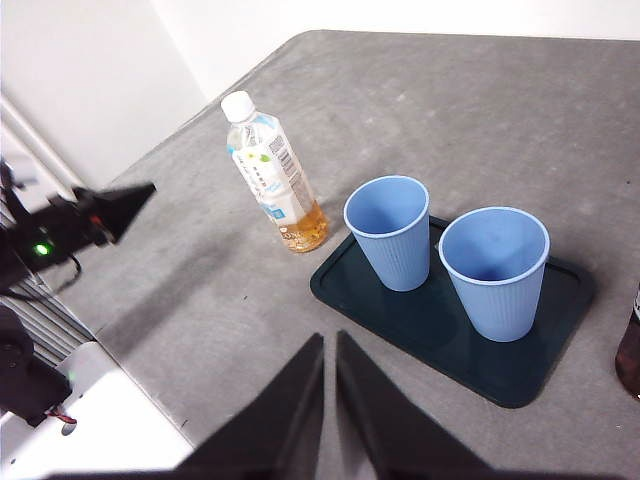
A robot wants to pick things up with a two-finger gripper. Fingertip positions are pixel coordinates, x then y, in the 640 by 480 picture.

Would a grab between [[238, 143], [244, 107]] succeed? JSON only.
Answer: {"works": true}

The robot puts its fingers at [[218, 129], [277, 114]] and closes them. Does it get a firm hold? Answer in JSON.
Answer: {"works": true}

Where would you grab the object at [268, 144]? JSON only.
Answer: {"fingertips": [[215, 137], [280, 110]]}

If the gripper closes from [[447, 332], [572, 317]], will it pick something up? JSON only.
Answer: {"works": false, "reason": "misses"}

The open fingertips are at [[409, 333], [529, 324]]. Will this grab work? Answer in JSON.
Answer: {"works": false, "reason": "misses"}

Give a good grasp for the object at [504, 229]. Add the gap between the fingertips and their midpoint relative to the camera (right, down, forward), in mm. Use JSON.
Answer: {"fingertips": [[439, 266], [552, 259]], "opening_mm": 90, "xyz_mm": [140, 21, 382]}

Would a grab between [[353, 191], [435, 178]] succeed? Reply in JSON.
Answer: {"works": false, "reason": "misses"}

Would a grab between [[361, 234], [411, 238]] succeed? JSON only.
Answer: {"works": false, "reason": "too_narrow"}

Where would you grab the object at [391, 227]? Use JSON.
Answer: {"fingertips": [[349, 237], [435, 210]]}

